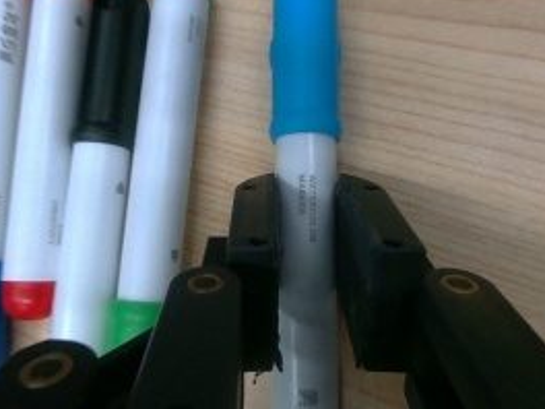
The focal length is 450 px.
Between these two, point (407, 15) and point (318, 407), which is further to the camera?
point (407, 15)

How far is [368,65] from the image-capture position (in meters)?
0.12

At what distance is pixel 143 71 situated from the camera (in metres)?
0.12

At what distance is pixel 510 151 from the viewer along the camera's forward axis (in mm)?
114

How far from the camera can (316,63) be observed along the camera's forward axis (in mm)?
93

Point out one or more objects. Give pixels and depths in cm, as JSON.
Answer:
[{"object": "green-capped marker", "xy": [162, 141], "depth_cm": 11.0}, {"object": "wooden table", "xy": [525, 79], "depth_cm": 11.6}]

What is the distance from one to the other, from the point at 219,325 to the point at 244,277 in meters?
0.01

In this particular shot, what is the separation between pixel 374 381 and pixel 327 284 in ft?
0.11

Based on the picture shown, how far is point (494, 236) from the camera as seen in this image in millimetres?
111

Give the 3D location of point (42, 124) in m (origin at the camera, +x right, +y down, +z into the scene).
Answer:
(-0.060, -0.021, 0.114)

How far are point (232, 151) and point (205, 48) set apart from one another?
32mm

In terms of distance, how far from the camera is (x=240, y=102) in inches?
4.87

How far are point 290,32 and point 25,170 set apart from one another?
7.5 centimetres

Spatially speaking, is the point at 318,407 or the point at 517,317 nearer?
the point at 517,317

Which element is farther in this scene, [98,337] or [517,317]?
[98,337]

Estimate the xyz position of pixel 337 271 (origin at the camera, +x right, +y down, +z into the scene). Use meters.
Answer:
(0.013, 0.014, 0.093)

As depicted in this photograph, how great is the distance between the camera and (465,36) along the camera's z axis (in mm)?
119

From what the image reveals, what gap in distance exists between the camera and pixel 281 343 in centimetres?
8.9
